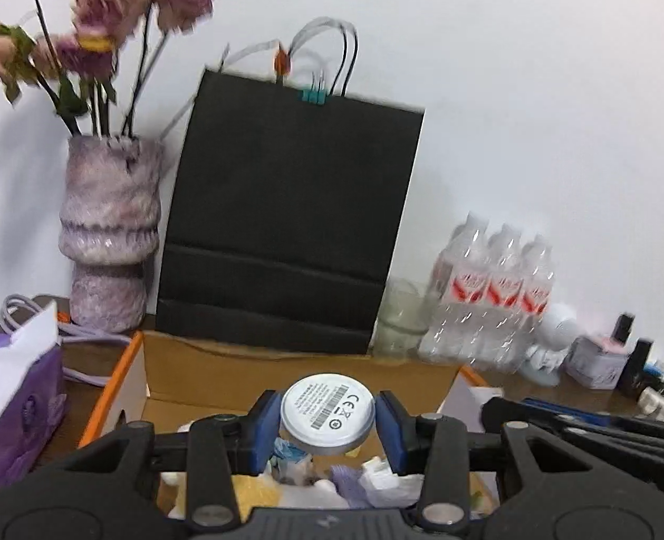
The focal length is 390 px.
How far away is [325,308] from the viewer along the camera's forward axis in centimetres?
44.7

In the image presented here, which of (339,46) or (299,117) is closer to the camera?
(299,117)

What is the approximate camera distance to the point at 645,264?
61.9cm

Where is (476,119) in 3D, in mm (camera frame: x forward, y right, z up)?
(520, 209, 223)

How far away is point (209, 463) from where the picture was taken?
0.074 m

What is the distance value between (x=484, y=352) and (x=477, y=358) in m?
0.014

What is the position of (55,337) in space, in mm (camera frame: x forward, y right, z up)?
(231, -200, -44)

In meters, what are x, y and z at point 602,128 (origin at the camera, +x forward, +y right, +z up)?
(0.539, 0.470, 0.258)

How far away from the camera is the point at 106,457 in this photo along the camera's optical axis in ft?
0.249

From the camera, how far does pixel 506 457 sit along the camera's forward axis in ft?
0.265

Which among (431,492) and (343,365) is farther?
(343,365)

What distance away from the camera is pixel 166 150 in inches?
18.18

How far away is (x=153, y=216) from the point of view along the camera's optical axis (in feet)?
1.421

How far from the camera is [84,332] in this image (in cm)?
40.0

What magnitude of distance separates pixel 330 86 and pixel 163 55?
237 millimetres

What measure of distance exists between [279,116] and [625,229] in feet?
2.113

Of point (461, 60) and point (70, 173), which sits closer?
point (70, 173)

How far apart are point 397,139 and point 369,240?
0.115 metres

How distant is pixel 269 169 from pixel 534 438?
37.9 cm

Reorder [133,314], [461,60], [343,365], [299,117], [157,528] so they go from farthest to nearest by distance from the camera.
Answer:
[461,60] > [133,314] > [299,117] > [343,365] > [157,528]

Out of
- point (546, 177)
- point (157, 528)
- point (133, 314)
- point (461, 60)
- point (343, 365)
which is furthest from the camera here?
point (546, 177)

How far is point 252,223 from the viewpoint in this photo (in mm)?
419

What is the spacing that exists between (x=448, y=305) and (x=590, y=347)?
0.327 m
